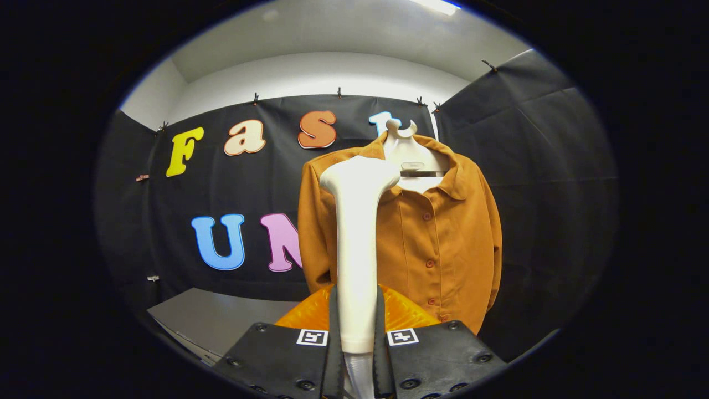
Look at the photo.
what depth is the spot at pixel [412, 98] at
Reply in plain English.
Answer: The distance from the camera to the spot at pixel [412, 98] is 1065 mm.
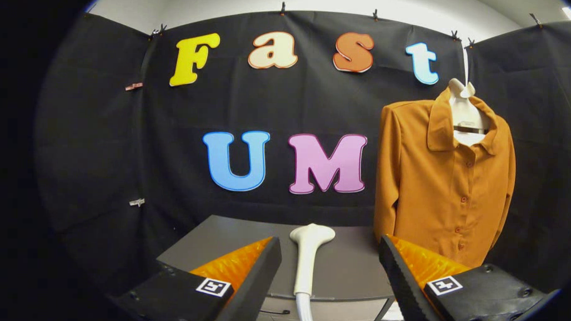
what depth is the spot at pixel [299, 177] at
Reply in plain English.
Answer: The distance from the camera to the spot at pixel [299, 177] is 945 mm.
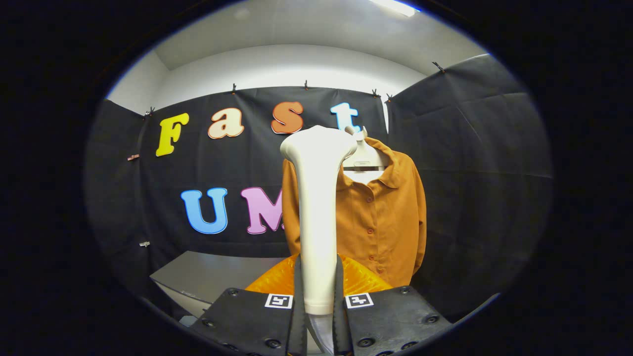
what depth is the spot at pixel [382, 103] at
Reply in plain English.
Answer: The distance from the camera to the spot at pixel [382, 103] is 1143 mm.
